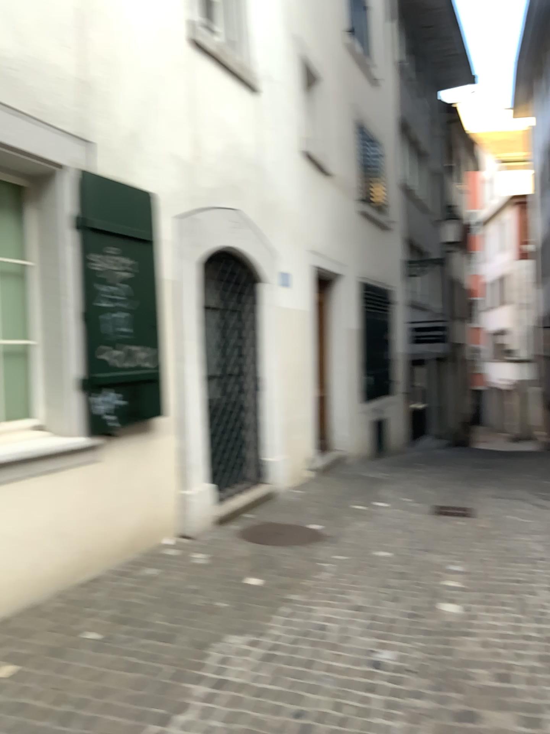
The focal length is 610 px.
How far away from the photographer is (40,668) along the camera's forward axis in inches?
107

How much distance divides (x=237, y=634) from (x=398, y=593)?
1.06 m

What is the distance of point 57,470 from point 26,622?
855mm

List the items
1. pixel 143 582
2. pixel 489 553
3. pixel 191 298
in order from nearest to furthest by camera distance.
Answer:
pixel 143 582 < pixel 489 553 < pixel 191 298

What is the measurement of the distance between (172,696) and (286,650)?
2.01ft

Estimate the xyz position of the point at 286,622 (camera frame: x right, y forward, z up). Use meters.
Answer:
(0.07, 3.20, -1.37)

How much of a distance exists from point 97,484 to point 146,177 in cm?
222

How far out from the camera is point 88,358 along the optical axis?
12.9 ft

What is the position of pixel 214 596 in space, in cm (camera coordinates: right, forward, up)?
(-34, 357, -138)

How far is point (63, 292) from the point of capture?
12.6 ft

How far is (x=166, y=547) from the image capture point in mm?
4516

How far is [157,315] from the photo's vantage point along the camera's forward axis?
4793 mm

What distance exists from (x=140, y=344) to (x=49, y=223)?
104cm

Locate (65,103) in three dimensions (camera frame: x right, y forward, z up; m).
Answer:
(-1.28, 3.78, 1.58)

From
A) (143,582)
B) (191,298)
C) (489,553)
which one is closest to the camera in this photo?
(143,582)

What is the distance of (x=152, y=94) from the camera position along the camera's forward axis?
15.0ft

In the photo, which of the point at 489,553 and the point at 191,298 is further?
the point at 191,298

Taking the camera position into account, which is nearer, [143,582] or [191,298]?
[143,582]

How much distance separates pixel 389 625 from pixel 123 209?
3.06m

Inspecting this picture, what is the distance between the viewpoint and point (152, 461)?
4.61 m

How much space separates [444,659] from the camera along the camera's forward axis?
9.13 feet

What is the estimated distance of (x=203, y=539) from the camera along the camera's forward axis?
477cm
